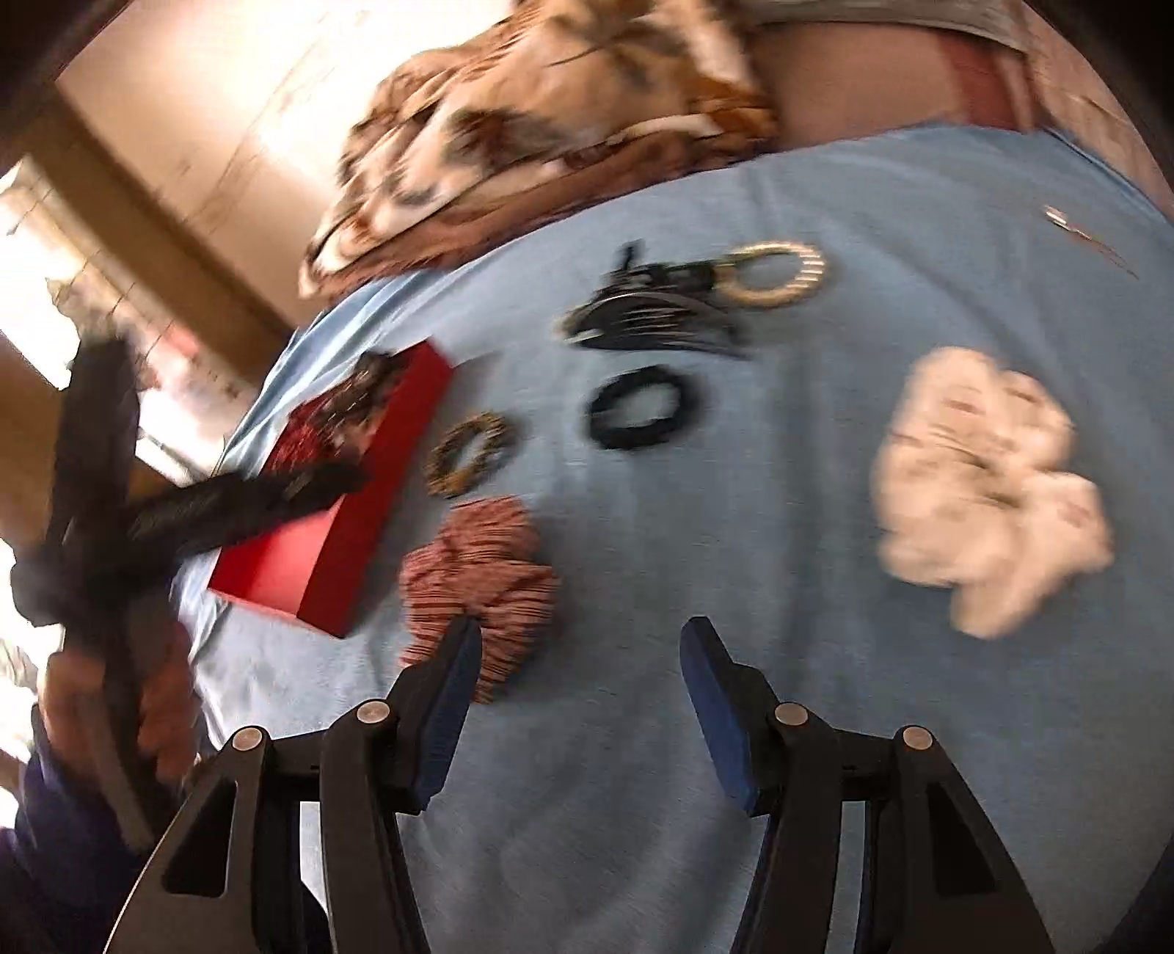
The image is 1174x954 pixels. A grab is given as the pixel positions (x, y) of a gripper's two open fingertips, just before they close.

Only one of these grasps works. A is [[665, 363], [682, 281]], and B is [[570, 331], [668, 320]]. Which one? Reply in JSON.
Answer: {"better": "A", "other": "finger_hits_object"}

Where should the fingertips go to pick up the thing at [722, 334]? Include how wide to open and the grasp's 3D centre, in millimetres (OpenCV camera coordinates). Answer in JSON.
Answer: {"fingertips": [[703, 363], [721, 277]], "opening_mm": 78, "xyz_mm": [72, -103, 219]}

